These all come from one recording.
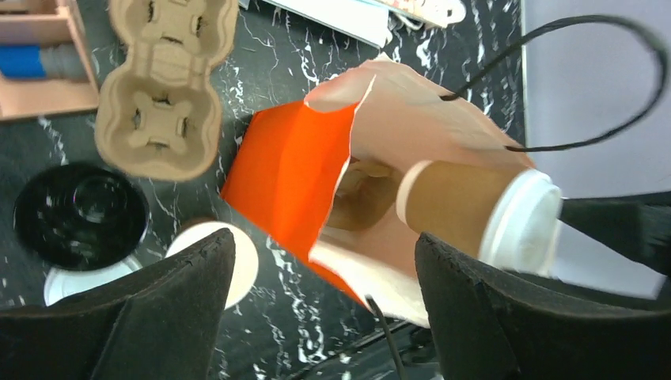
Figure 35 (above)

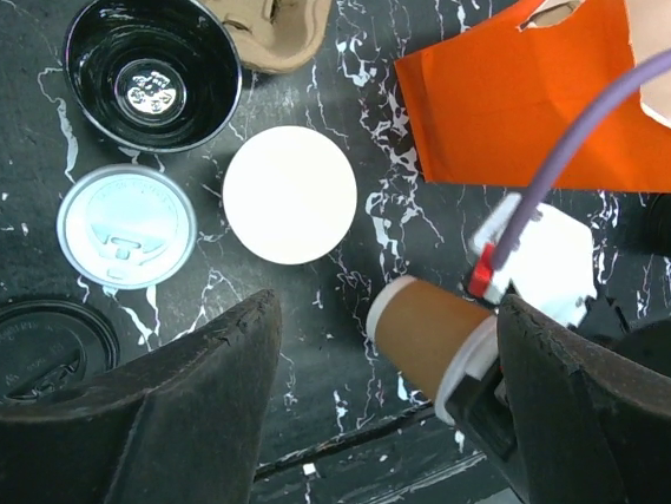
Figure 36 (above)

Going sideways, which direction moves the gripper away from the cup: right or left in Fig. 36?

right

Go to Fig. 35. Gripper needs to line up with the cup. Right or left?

right

